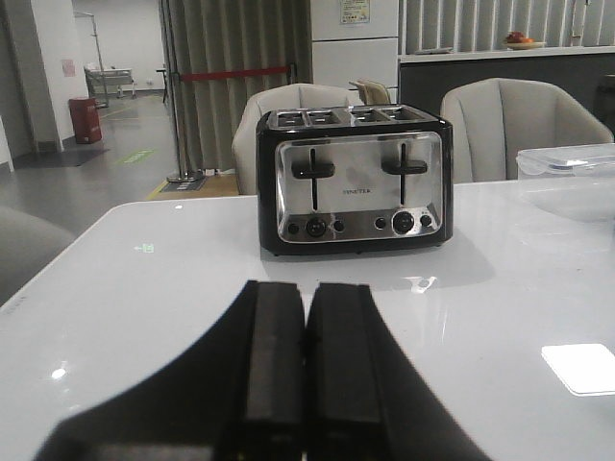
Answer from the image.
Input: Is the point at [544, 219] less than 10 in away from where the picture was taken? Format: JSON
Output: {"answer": false}
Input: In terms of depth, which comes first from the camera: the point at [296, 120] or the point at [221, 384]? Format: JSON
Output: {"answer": "point at [221, 384]"}
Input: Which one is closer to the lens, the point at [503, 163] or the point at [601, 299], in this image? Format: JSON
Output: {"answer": "point at [601, 299]"}
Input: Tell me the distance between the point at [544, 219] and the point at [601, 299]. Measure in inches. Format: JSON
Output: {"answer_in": 9.9}
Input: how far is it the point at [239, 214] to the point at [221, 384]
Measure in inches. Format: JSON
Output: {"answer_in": 30.1}
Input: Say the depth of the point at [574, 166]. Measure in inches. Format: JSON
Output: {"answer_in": 29.4}
